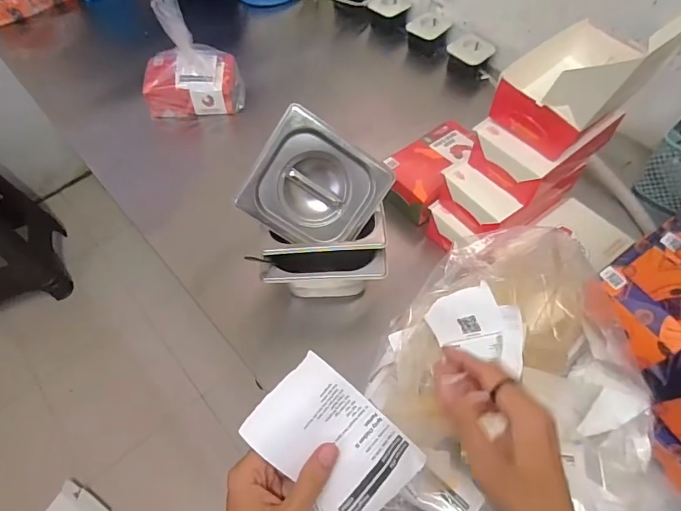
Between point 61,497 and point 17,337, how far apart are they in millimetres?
645

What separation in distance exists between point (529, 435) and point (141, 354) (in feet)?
4.376

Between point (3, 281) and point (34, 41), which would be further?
point (3, 281)

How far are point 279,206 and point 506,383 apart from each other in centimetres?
41.7

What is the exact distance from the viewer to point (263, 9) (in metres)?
1.214

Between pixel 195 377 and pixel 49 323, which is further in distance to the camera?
pixel 49 323

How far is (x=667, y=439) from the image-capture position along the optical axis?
528 millimetres

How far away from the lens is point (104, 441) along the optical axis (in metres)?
1.297

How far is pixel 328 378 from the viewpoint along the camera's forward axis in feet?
1.077

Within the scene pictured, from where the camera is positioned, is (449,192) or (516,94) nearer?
(516,94)

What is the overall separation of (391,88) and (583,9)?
1.661 ft

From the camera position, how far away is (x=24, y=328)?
62.77 inches

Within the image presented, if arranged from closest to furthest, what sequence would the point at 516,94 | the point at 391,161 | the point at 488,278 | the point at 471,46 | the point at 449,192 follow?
the point at 488,278 → the point at 516,94 → the point at 449,192 → the point at 391,161 → the point at 471,46

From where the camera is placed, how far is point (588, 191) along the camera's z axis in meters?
0.813

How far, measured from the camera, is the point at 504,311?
470 millimetres

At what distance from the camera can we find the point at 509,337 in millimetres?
463

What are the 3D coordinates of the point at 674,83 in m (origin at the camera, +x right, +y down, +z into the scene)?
(0.549, -0.283, 0.771)

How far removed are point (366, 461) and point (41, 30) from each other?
4.795 feet

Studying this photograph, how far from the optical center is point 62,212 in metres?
1.874

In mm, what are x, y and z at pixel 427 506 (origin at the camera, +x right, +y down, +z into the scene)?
(87, 251, 444)

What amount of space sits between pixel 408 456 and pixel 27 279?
178.0 centimetres

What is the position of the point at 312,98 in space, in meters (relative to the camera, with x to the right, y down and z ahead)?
(-0.085, -0.459, 1.323)

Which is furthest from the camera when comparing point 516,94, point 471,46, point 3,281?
point 3,281
